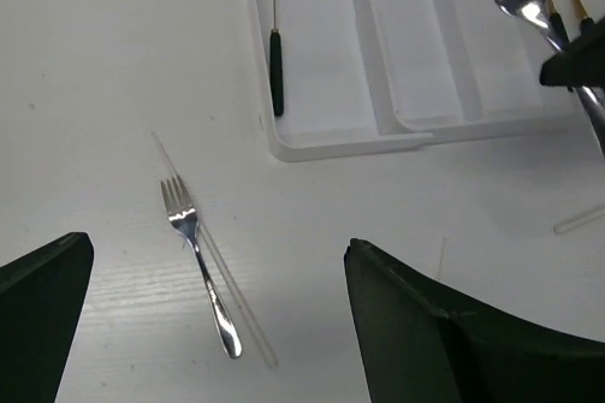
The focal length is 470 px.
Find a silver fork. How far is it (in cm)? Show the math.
Position in the image: (182, 212)
Edges: (170, 178), (230, 358)
Size in pixels = √((230 - 170)² + (358 - 178)²) = 190 px
Actual size ≈ 16.5 cm
Depth = focal length × actual size / size in pixels = 470 × 16.5 / 190 = 40.8 cm
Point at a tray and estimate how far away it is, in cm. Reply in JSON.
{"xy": [404, 59], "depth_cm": 45.4}
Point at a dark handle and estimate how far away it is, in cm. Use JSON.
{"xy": [276, 43], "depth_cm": 44.9}
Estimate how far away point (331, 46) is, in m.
0.458
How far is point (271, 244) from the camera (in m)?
0.417
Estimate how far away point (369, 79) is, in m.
0.448
